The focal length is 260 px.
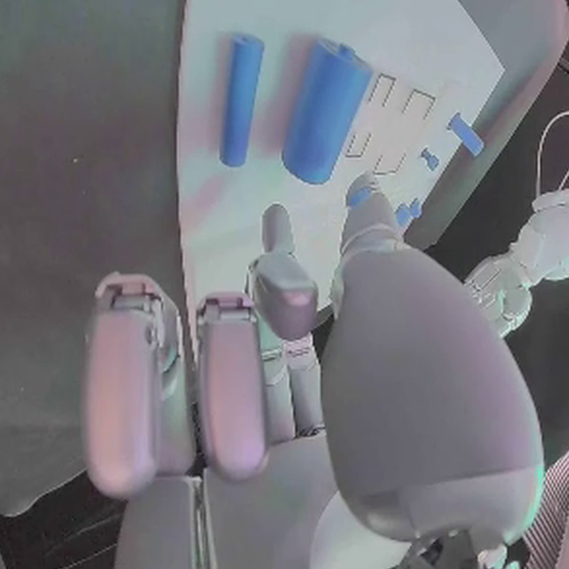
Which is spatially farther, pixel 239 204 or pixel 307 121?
pixel 239 204

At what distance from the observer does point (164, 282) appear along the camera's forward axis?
0.180 metres

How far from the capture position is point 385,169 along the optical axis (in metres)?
0.204

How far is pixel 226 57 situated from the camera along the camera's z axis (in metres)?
0.100

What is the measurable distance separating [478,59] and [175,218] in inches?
11.92

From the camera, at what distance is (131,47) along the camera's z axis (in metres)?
0.079

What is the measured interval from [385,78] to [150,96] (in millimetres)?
133

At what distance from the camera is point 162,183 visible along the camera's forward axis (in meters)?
0.131

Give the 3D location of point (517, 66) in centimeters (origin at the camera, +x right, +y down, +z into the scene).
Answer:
(33.1, -26.7, 23.4)

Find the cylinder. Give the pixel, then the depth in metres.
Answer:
(323, 109), 0.118 metres

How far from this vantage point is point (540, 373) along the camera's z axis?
2.233 feet

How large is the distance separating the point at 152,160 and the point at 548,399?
51.38 inches

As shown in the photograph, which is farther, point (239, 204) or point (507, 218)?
point (507, 218)

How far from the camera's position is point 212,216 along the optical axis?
0.536 feet

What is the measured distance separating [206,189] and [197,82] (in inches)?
2.07

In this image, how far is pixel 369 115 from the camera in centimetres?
15.6

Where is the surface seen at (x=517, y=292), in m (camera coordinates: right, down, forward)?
(0.339, 0.011, 0.287)

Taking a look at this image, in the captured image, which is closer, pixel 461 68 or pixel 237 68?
pixel 237 68
